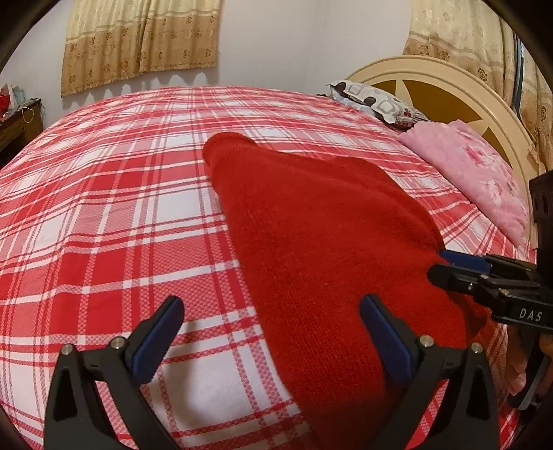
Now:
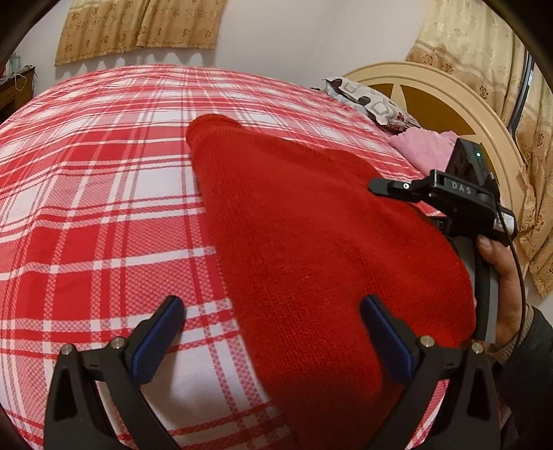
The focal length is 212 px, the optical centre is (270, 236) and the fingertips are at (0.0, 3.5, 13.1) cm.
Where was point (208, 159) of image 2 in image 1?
[227, 176]
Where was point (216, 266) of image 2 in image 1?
[237, 278]
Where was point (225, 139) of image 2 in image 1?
[241, 155]
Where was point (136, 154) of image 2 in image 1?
[153, 180]
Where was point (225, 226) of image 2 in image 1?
[249, 239]
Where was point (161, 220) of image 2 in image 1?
[183, 240]
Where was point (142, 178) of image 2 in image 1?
[162, 202]
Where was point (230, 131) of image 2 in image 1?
[245, 147]
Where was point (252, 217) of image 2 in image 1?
[274, 229]
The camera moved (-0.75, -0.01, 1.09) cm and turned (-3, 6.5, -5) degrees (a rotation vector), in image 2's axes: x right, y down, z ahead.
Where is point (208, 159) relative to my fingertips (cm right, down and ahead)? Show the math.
In image 1: (227, 176)
Lens distortion: small
Without the rotation = (227, 176) rotated by (3, -6.5, 5) degrees = (207, 157)
Disparity in y = 157 − 159 = -2 px, too small to triangulate
Depth ≈ 14.4 cm
Right of the camera ≈ -4.6 cm
Down from the camera ≈ -5.6 cm
From the fingertips = (right, down, depth) − fingertips = (-4.6, -5.6, 14.4) − (0.0, 3.5, 13.1) = (-4.6, -9.1, 1.3) cm
Would closing now pinch that exact spot? no
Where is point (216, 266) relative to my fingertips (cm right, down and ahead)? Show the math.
In image 1: (237, 278)
Lens distortion: small
Without the rotation = (237, 278) rotated by (3, -6.5, 5) degrees = (209, 263)
Disparity in x = 209 − 216 = -7 px, too small to triangulate
Depth ≈ 13.5 cm
Right of the camera = (x − centre x) × depth ÷ focal length = (216 − 270) × 13.5 ÷ 212 = -3.4 cm
Down from the camera = (y − centre y) × depth ÷ focal length = (266 − 236) × 13.5 ÷ 212 = 1.9 cm
From the fingertips = (right, down, depth) − fingertips = (-3.4, 1.9, 13.5) − (0.0, 3.5, 13.1) = (-3.4, -1.6, 0.4) cm
Would closing now pinch that exact spot? maybe
